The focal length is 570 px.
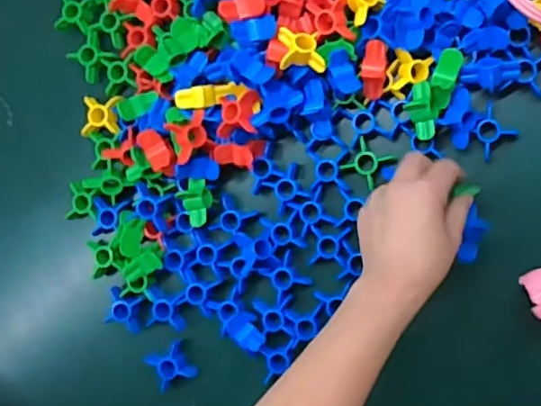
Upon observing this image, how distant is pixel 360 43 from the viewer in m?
0.52

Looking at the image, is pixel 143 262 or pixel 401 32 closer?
pixel 401 32

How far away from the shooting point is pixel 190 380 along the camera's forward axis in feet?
2.15

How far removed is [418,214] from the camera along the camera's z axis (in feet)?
1.39

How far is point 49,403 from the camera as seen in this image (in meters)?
0.72

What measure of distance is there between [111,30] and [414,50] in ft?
1.09

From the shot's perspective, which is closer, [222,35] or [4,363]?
[222,35]

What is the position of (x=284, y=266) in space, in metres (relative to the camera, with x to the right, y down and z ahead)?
(0.017, 0.062, 0.582)

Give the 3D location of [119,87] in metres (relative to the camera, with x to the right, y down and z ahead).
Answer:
(-0.158, -0.125, 0.649)

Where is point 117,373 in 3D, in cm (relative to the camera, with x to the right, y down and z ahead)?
(-16.6, 19.0, 69.5)

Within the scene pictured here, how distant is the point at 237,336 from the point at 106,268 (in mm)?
172

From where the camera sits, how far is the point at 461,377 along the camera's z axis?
575mm

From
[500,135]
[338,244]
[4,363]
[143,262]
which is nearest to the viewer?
[500,135]

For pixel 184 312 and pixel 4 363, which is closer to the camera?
pixel 184 312

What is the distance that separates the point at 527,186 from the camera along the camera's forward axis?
1.761ft

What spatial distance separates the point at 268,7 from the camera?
53.9 centimetres

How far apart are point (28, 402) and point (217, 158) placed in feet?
1.25

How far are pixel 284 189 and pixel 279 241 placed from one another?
5.3 cm

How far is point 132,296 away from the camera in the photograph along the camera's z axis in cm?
64.3

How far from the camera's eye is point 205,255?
614mm

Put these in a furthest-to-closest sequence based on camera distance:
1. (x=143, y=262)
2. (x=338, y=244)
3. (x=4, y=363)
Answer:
(x=4, y=363) > (x=143, y=262) > (x=338, y=244)

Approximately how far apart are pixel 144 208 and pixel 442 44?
0.34m

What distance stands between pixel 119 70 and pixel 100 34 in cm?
4.8
